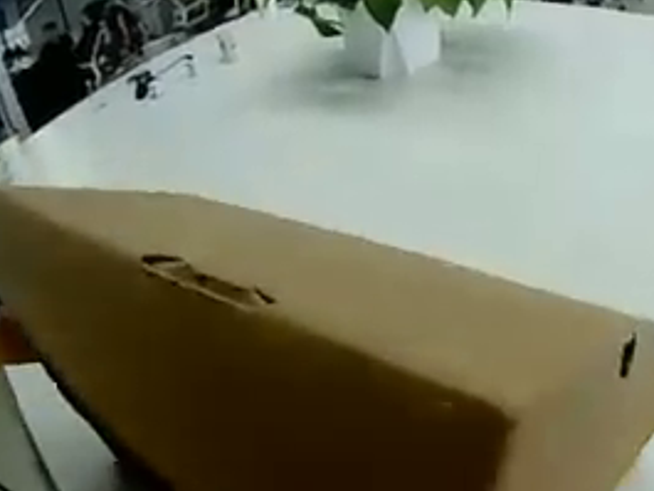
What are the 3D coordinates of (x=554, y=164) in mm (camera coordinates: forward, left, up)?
(444, -204, 81)

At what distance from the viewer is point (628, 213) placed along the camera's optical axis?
14.13 inches

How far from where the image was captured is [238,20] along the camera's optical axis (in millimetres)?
1751

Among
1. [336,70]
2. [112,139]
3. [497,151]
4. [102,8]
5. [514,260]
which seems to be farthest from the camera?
[102,8]

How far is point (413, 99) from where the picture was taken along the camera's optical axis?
64.7 centimetres

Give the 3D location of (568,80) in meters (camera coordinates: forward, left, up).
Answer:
(0.609, -0.299, 0.229)

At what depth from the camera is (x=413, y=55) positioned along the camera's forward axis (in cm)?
72.2

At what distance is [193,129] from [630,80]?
64.0cm

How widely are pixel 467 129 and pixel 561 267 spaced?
0.253m

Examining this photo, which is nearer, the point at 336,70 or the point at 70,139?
the point at 336,70

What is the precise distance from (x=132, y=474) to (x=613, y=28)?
0.964 m

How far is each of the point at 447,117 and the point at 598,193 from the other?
0.233m

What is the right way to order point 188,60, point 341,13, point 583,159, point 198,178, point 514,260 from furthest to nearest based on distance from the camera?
point 188,60, point 341,13, point 198,178, point 583,159, point 514,260

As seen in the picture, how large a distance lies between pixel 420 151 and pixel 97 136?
790mm

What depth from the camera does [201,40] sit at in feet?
5.304

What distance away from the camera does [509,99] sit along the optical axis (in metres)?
0.584

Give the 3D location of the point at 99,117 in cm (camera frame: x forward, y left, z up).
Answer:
(118.7, 58.2, 32.7)

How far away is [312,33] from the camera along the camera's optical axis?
1.173m

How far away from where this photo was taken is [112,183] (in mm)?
737

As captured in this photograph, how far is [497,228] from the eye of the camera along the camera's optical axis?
15.23 inches

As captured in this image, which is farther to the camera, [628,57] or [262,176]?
[628,57]

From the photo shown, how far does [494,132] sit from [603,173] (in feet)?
0.463

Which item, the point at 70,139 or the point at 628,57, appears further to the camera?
the point at 70,139
